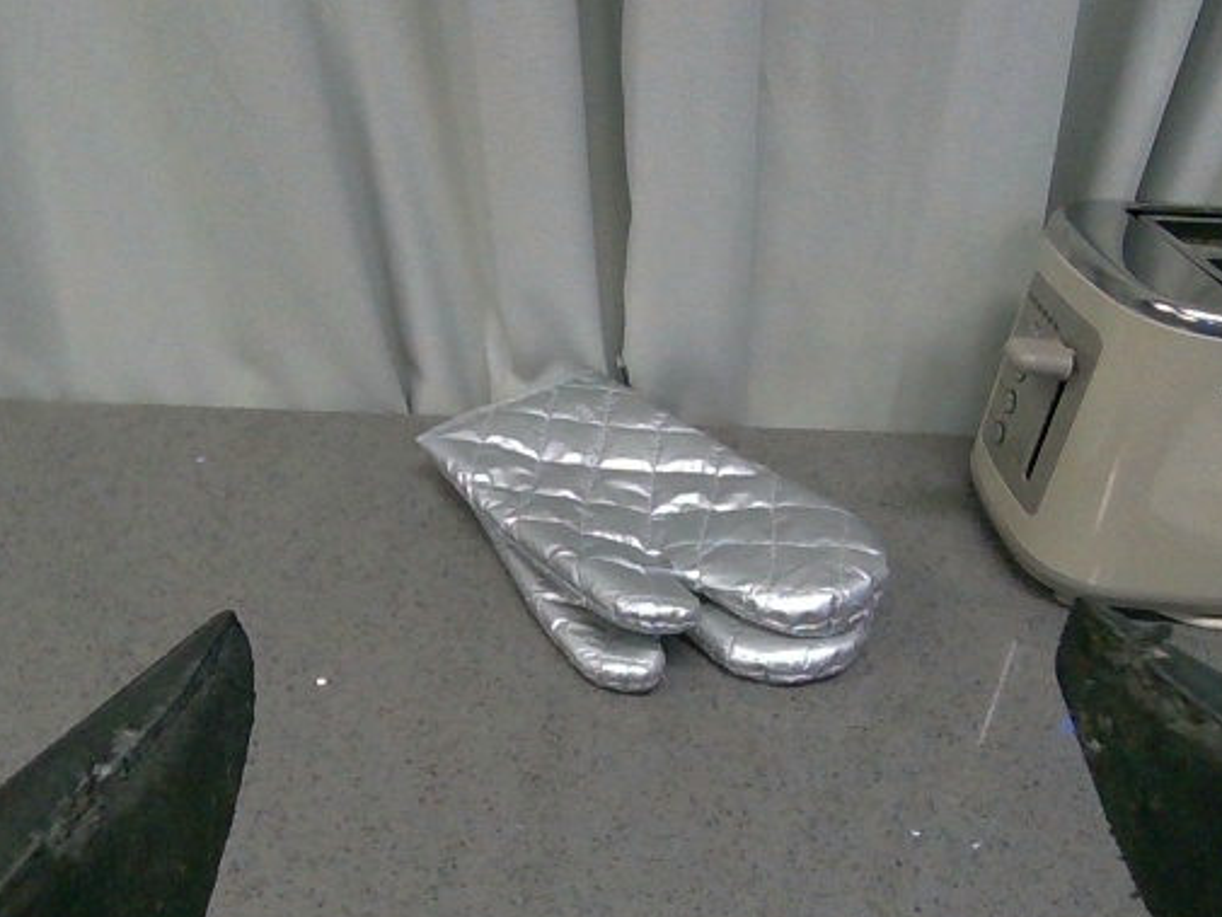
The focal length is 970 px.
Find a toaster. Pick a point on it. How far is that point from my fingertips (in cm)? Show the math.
Where the fingertips would meet: at (650, 632), depth ≈ 10.2 cm
Toaster: at (1148, 465), depth ≈ 47.0 cm
Ahead = object depth - fingertip depth = 47.0 - 10.2 = 36.8 cm
Right of the fingertips ≈ 28.2 cm
Down from the fingertips ≈ -1.4 cm
Total distance = sqrt(ahead^2 + right^2 + down^2) = sqrt(36.8^2 + 28.2^2 + (-1.4)^2) = 46.4 cm
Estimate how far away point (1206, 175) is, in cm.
57.6
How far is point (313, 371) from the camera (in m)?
0.686
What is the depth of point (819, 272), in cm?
62.9
